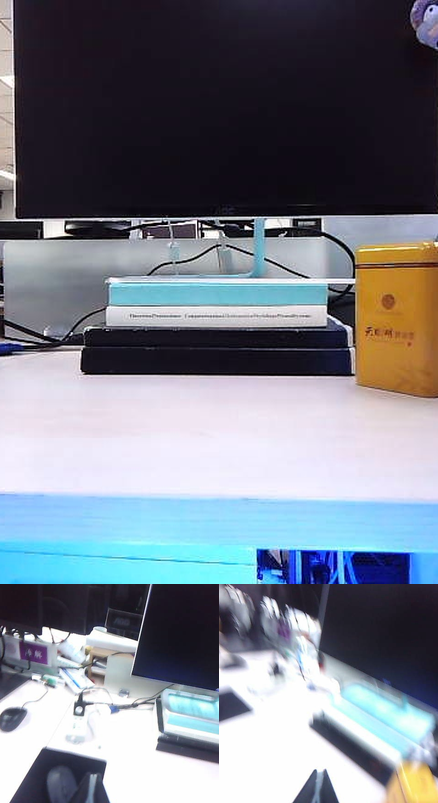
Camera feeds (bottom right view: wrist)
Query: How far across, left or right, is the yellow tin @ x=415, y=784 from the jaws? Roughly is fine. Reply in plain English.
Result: It's 131 millimeters right.
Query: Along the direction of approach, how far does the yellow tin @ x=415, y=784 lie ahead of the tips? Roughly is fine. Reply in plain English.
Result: Around 157 millimeters to go.
